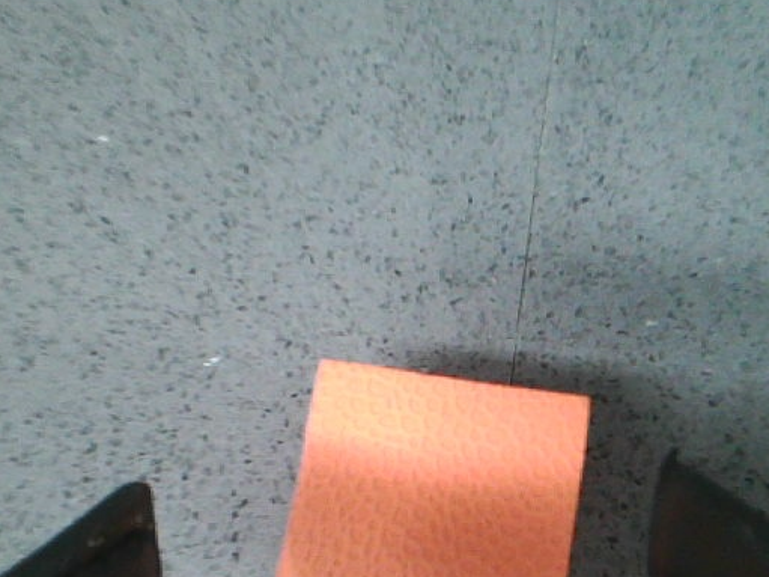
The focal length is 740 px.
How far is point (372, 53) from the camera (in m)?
0.26
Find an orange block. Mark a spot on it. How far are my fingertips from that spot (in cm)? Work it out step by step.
Where the fingertips would meet: at (410, 528), depth: about 11.7 cm
Orange block: at (423, 564), depth: about 15.3 cm
Forward = object depth - fingertip depth = 15.3 - 11.7 = 3.6 cm
Right of the fingertips: about 0.4 cm
Down from the fingertips: about 1.7 cm
Distance = sqrt(forward^2 + right^2 + down^2) = sqrt(3.6^2 + 0.4^2 + 1.7^2) = 4.0 cm
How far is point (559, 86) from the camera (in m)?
0.25
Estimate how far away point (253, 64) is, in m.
0.27
